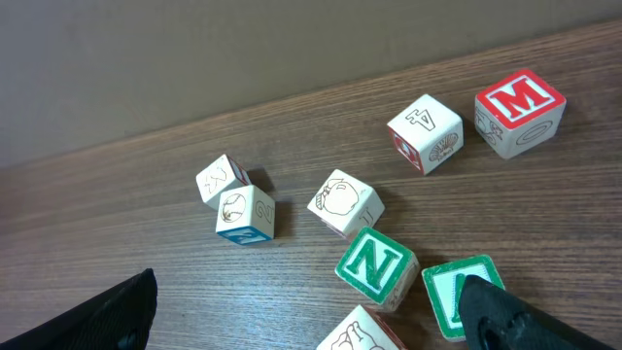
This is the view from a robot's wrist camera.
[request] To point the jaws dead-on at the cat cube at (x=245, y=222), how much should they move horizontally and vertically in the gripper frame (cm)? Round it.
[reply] 4 centimetres left, 4 centimetres down
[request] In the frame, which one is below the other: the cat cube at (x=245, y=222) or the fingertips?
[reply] The fingertips
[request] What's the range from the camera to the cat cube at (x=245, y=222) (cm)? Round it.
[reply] Approximately 20 centimetres
